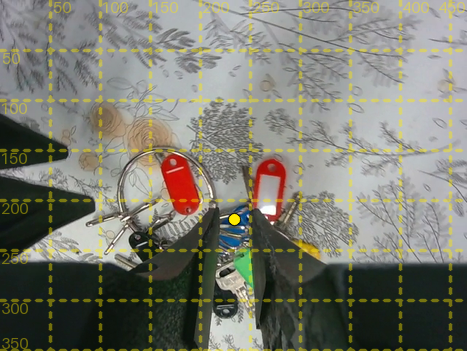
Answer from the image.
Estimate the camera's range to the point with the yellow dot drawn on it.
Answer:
approx. 22.2 cm
